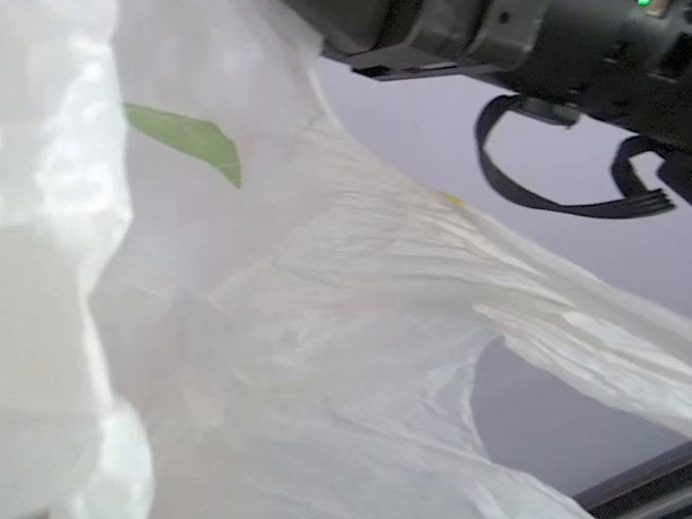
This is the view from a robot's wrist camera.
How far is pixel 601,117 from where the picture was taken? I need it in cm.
23.9 centimeters

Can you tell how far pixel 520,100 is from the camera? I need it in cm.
23.3 centimeters

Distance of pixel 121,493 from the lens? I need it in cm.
8.7 centimeters

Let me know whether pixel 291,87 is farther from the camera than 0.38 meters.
nope

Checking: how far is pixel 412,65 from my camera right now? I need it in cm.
20.2 centimeters

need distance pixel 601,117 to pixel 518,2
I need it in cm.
6.6 centimeters

